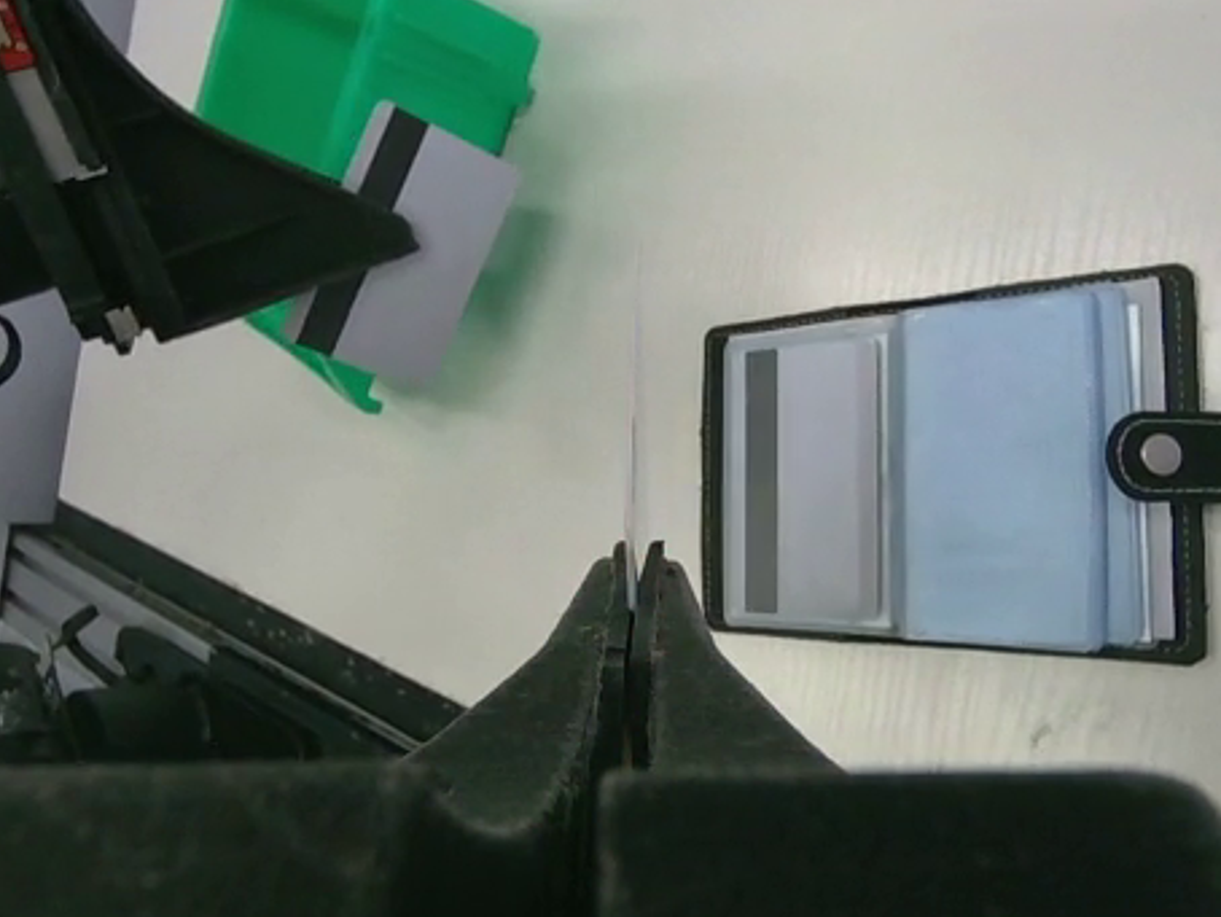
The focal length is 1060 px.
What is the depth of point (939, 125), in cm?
32.3
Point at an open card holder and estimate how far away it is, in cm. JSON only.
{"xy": [948, 469], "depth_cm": 29.9}
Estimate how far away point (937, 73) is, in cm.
32.5
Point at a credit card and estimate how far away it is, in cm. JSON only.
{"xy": [636, 415], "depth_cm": 38.8}
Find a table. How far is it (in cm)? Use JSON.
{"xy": [1028, 65], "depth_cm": 30.7}
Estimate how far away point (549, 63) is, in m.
0.432
